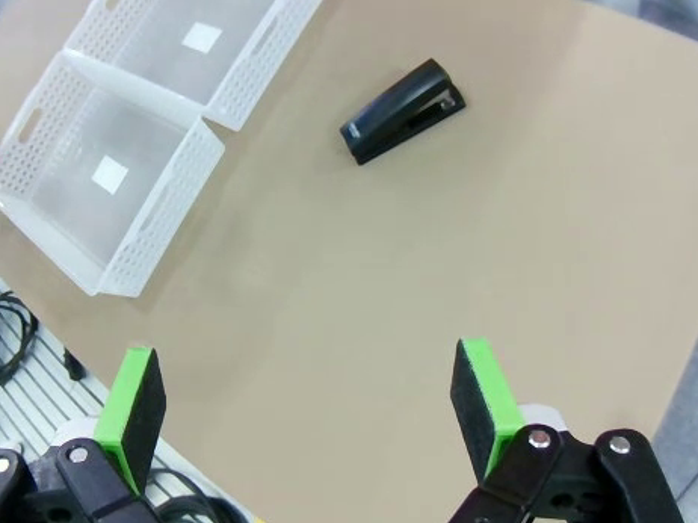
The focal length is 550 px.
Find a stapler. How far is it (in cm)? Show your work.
Position in the image: (405, 109)
Endpoints: (348, 144), (451, 80)
Apparent size = √((451 - 348)² + (144 - 80)²) = 121 px
True size ≈ 11.0 cm
Depth = focal length × true size / apparent size = 550 × 11.0 / 121 = 50.0 cm
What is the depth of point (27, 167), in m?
0.687
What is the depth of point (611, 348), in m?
0.386
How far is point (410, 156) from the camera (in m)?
0.511
